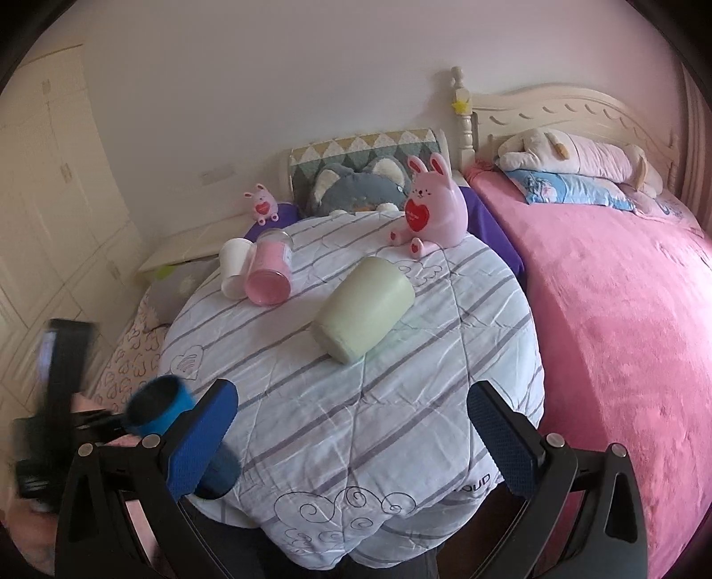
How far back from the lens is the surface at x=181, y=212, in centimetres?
The depth is 149.1 centimetres.
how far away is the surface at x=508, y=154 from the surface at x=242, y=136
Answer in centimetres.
About 126.7 centimetres, straight-line.
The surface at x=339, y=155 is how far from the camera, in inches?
It's roughly 40.9 inches from the lens.
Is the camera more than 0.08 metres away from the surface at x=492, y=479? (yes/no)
yes
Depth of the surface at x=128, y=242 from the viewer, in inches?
It's about 59.6 inches away.
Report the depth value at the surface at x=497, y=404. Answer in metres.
The camera is 0.084 metres from the surface at x=497, y=404.
